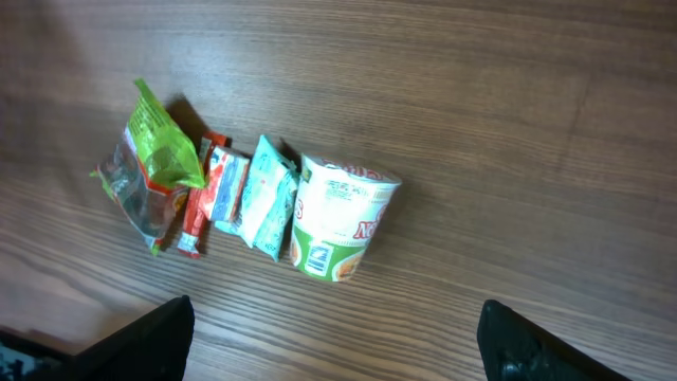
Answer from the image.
to reach the barcode at <321, 252> do the jaws go right?
A) Yes B) No
B) No
Determine whether the red-edged packet at <213, 201> is within 60 cm of the end-effector fingertips.
A) Yes B) No
A) Yes
How far past the fingertips, in the pointing direction, is the barcode at <321, 252>?
A) 9.4 cm B) 18.4 cm C) 2.4 cm D) 4.7 cm
B) 18.4 cm
